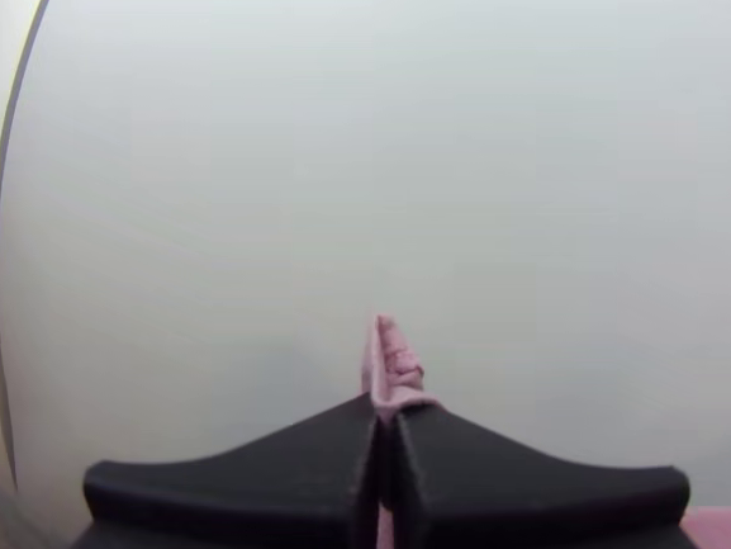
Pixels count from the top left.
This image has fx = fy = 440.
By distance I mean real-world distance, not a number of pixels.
> What's the distance between the spot at (110, 427) and the spot at (127, 263)?
24.7 centimetres
> Between the spot at (110, 427) and the spot at (327, 320), which is at greater depth?
The spot at (110, 427)
> I want to know how far the spot at (327, 320) is from the spot at (170, 381).
22.6 centimetres
> Camera-to-spot at (127, 263) range?
47.4 centimetres
